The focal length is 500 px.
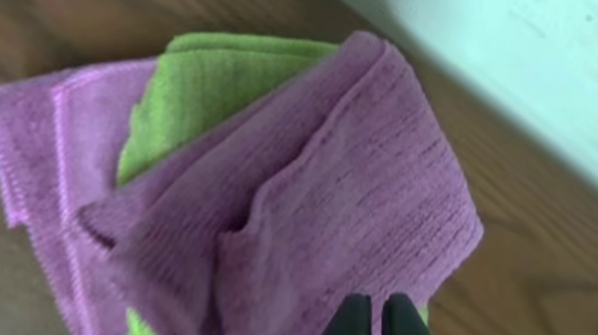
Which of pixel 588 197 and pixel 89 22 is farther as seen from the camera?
pixel 588 197

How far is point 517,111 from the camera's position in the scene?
1.236 ft

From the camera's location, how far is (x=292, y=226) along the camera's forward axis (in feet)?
0.561

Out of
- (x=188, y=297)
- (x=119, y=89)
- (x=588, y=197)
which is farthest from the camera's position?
(x=588, y=197)

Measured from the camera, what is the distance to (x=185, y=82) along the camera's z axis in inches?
8.15

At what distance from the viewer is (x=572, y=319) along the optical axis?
373mm

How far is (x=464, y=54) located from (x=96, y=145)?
0.858 ft

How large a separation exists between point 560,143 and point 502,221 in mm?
95

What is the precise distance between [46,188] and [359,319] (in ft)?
0.575

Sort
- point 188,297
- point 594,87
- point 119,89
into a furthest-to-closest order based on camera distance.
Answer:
point 594,87
point 119,89
point 188,297

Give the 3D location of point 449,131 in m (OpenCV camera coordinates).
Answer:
(0.107, -0.025, 0.341)

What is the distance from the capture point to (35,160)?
0.709ft

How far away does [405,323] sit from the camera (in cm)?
7.8

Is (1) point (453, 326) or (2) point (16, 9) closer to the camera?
(2) point (16, 9)

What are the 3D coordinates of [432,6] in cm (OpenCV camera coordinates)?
(9.4, -11.3, 33.5)

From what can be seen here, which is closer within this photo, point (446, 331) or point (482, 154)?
point (446, 331)

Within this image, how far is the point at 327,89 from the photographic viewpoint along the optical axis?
0.190 meters

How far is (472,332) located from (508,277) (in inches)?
1.99

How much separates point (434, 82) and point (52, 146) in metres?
0.236

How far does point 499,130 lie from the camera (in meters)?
0.359

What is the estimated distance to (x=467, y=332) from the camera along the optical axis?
1.101 feet

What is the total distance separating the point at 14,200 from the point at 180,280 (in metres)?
0.101

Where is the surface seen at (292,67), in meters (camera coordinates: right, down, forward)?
(-0.002, -0.045, 0.226)
